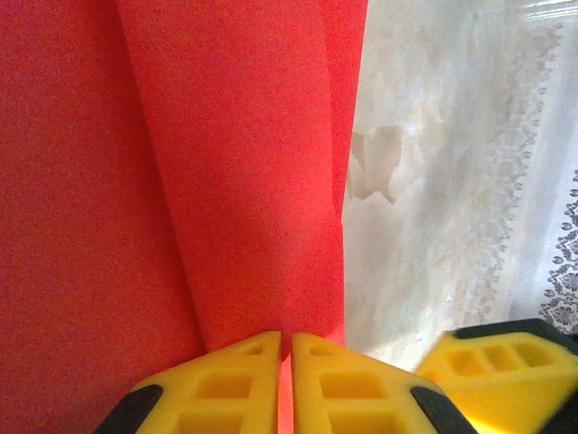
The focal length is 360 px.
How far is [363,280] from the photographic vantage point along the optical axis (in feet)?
0.45

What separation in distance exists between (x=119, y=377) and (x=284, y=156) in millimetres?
55

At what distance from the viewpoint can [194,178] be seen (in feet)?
0.22

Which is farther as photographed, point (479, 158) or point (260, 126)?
point (479, 158)

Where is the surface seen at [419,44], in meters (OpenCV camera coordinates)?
(0.052, -0.066, 0.133)

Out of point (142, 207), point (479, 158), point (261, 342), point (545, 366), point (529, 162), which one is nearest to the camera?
point (142, 207)

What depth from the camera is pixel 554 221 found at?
2.016 feet

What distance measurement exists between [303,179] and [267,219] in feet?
0.05

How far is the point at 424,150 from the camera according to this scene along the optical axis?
0.516 ft

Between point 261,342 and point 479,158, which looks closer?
point 261,342

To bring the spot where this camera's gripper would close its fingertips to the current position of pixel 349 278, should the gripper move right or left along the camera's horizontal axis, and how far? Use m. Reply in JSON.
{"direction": "right", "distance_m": 0.023}

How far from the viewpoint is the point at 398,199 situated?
146 millimetres

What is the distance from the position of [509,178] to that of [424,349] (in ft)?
0.68

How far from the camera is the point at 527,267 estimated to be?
63.0cm

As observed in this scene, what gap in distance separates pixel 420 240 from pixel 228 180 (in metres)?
0.13

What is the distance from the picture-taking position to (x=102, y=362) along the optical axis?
0.06m

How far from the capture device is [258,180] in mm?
77

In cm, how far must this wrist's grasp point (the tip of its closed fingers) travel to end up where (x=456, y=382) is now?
6.4

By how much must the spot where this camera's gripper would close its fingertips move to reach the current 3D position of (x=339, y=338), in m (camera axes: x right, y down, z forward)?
(0.017, 0.003, 0.018)

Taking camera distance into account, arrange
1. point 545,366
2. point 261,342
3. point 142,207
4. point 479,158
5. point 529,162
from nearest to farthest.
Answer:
point 142,207 < point 261,342 < point 545,366 < point 479,158 < point 529,162

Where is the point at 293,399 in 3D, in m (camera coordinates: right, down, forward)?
(0.002, 0.034, 0.068)

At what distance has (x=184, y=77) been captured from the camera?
6.1cm

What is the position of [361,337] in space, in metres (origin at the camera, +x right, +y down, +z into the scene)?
(0.032, 0.048, 0.146)

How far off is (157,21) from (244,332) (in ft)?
0.21

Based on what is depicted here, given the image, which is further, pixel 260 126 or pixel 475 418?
pixel 475 418

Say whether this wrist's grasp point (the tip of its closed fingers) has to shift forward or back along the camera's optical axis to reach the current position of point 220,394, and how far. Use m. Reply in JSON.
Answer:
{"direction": "back", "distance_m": 0.022}

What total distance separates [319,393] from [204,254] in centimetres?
3.4
